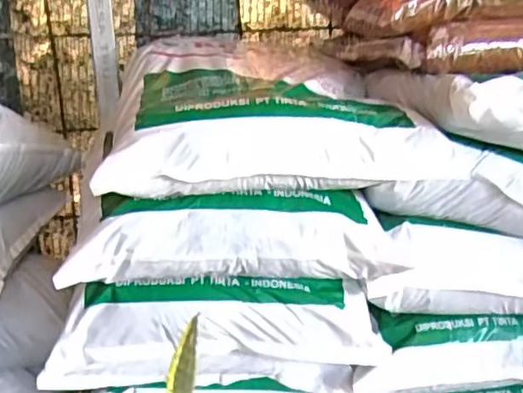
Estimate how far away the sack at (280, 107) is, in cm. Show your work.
Endpoints: (89, 188), (470, 169)
Physical size ~ 46.0 cm
Size in pixels = sqrt((470 - 89)**2 + (188 - 169)**2) = 381 px
Focal length ~ 620 px
Distance from the camera = focal length * physical size / size in pixels = 620 * 46.0 / 381 = 74.9 cm
